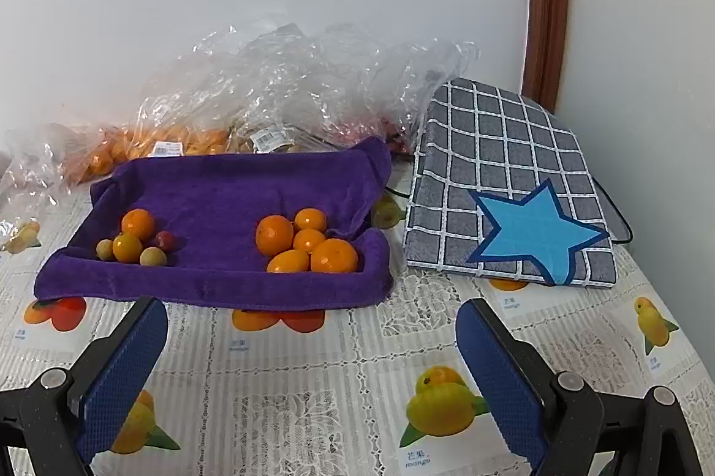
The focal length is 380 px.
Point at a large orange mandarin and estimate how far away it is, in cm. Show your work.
Pixel: (275, 232)
Edge pixels: (255, 236), (293, 236)
Span in pixels = 293 - 255 = 38 px
Actual span ≈ 3.7 cm
Distance = focal length · actual span / span in pixels = 380 · 3.7 / 38 = 37.0 cm
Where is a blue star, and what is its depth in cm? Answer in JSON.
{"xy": [530, 229], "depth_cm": 35.2}
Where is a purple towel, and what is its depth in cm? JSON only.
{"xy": [211, 201], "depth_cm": 46.2}
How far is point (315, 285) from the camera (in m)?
0.313
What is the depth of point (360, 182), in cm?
43.4
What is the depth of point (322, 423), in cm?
23.9
